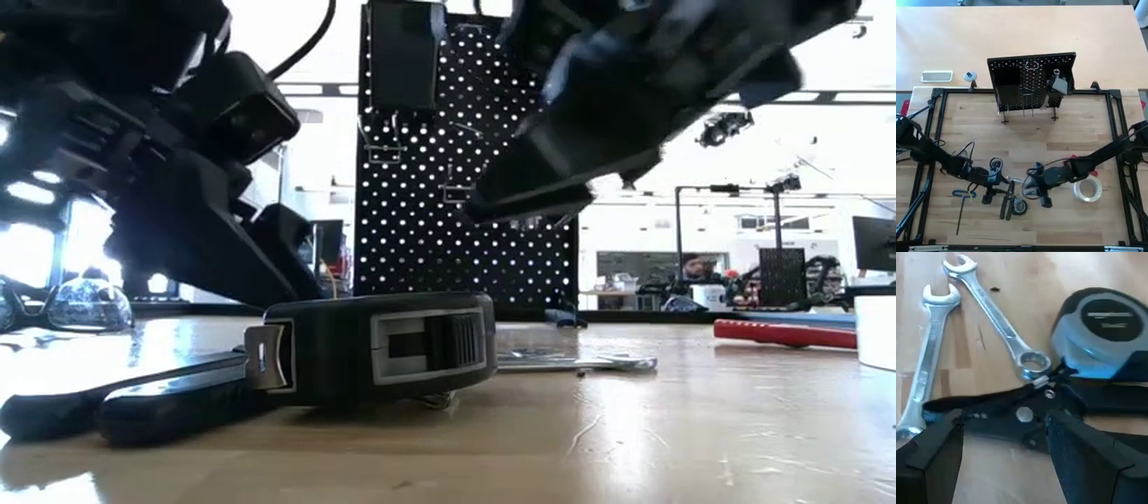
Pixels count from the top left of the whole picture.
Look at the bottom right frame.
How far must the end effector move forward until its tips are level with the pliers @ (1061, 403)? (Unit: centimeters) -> 2.6 cm forward.
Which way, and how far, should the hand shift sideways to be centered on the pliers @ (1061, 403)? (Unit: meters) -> Probably 0.031 m right.
